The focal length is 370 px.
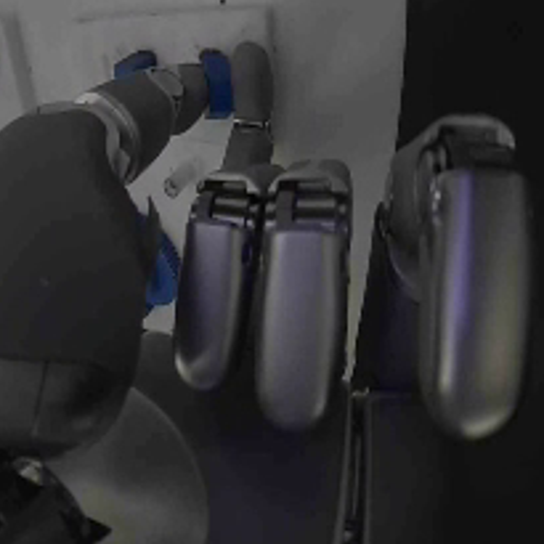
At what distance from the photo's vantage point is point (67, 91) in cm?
18.5

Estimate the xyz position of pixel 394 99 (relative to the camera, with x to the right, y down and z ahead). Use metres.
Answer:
(0.049, -0.049, 0.132)

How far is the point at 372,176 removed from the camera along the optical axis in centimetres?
15.2

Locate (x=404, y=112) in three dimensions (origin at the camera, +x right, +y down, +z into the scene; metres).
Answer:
(0.054, -0.046, 0.136)

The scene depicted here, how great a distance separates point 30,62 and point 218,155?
5.75 inches

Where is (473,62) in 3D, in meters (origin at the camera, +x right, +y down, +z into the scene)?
(0.079, -0.054, 0.118)

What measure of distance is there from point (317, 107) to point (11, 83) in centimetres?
20.2

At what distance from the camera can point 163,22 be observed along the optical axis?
13.3cm

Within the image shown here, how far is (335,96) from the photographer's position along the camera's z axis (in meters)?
0.138

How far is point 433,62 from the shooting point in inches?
4.81

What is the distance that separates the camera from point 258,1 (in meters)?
0.125

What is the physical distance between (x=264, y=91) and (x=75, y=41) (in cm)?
11.1

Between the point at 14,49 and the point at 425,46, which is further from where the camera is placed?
the point at 14,49

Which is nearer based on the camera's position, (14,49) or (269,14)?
(269,14)

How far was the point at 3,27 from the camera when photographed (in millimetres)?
162

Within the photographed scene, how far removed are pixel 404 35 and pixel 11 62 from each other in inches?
9.08

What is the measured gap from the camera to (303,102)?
0.471 ft

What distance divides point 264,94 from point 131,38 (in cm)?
7.1

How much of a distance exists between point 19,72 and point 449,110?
249 mm

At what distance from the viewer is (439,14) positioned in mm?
112
